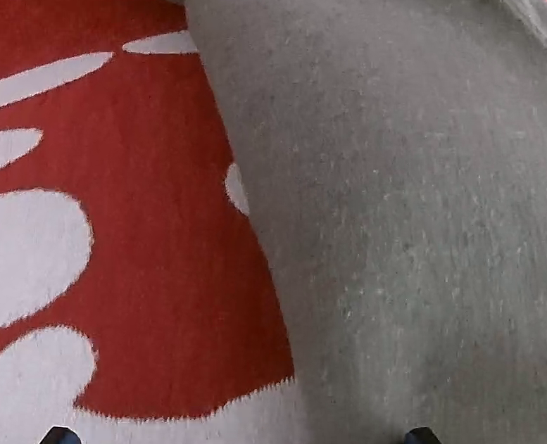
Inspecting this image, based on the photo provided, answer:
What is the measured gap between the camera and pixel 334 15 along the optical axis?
185 millimetres

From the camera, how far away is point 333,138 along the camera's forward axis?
0.15m

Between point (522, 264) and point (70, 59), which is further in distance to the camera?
point (70, 59)

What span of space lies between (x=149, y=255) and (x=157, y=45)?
12.4cm

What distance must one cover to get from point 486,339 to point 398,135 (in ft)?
0.25

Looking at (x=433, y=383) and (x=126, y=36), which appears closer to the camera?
(x=433, y=383)

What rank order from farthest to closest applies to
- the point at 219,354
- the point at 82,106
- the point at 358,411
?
the point at 82,106 → the point at 219,354 → the point at 358,411

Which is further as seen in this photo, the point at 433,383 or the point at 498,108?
the point at 498,108

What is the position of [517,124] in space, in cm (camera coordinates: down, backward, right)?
(-4.9, -17.1, 10.9)

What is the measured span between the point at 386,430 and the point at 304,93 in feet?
0.40

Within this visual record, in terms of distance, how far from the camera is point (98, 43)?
0.22 m

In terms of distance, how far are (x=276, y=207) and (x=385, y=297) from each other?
0.05 m

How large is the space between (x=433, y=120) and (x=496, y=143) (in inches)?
1.18

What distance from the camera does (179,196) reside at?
18.1 cm

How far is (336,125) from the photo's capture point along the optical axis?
15.6cm

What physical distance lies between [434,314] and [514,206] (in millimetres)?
58

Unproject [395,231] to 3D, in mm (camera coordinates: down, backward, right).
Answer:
(2, -138, 39)

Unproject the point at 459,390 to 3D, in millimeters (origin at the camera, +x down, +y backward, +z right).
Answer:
(51, -123, 61)

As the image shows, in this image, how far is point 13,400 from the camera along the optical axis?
0.444 feet

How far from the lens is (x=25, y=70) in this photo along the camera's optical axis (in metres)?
0.21

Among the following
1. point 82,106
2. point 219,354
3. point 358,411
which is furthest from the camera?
point 82,106

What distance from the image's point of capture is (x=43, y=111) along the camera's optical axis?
197mm

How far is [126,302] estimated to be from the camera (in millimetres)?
159
